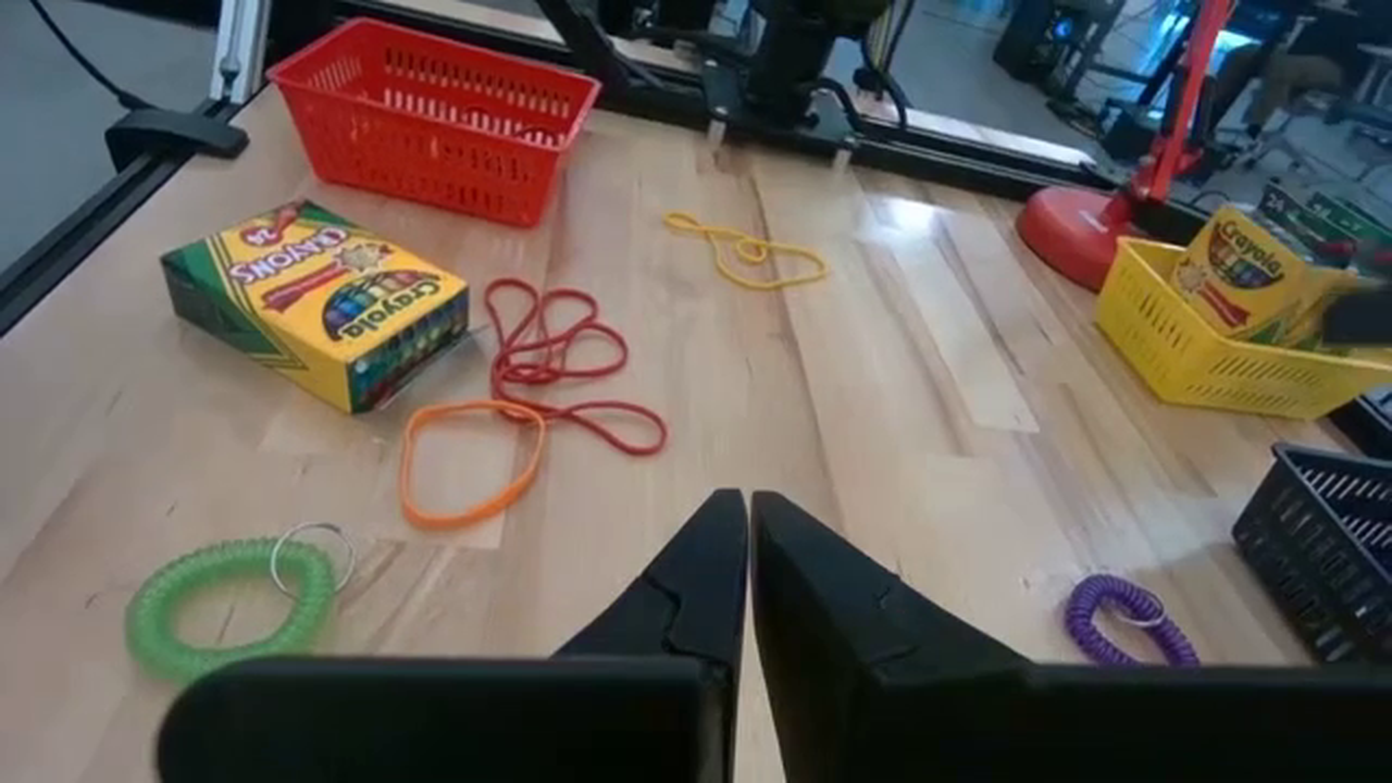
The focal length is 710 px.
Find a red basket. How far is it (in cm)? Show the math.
Location: (399, 148)
Edge pixels: (271, 80), (563, 155)
Size in pixels = √((563 − 271)² + (155 − 80)²) = 301 px
Actual size ≈ 14.7 cm
Distance = focal length × actual size ÷ size in pixels = 710 × 14.7 ÷ 301 = 34.7 cm
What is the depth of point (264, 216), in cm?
31.0
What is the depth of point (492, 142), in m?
0.362
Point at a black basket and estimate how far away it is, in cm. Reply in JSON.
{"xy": [1312, 531], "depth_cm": 30.6}
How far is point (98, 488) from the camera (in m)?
0.231
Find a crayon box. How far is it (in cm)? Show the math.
Location: (296, 286)
Edge pixels: (206, 239), (428, 359)
Size in pixels = √((428 − 206)² + (359 − 239)²) = 252 px
Actual size ≈ 10.2 cm
Distance = focal length × actual size ÷ size in pixels = 710 × 10.2 ÷ 252 = 28.7 cm
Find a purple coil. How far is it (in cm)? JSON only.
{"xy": [1099, 588], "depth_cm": 29.7}
